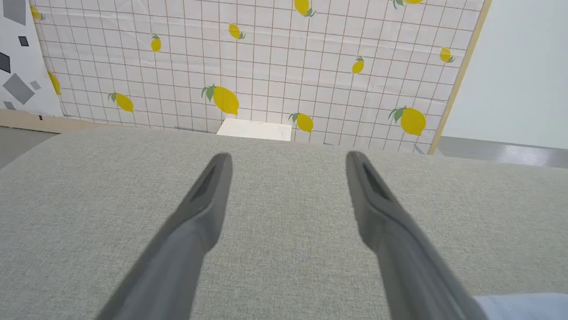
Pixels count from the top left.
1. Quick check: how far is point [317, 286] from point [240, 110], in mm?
758 millimeters
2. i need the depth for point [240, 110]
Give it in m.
0.919 meters
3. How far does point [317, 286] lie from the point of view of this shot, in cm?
22.5 centimeters
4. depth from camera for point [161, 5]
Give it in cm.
75.5 centimeters
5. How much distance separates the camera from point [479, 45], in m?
0.913 meters
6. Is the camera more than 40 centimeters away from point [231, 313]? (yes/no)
no
